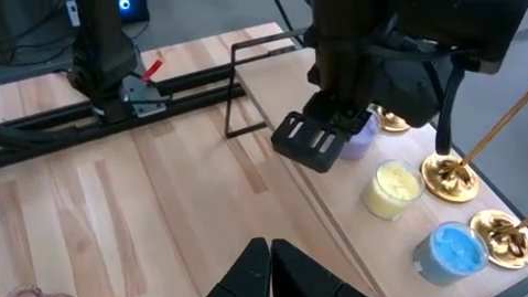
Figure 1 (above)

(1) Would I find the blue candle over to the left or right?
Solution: Right.
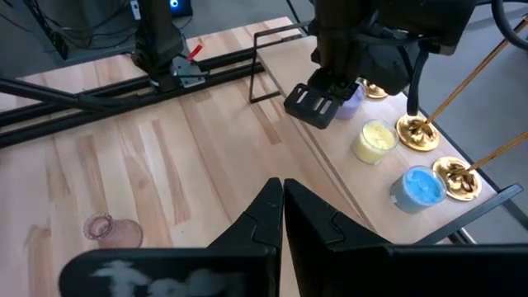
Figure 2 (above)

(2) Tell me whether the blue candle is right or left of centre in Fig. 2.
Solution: Right.
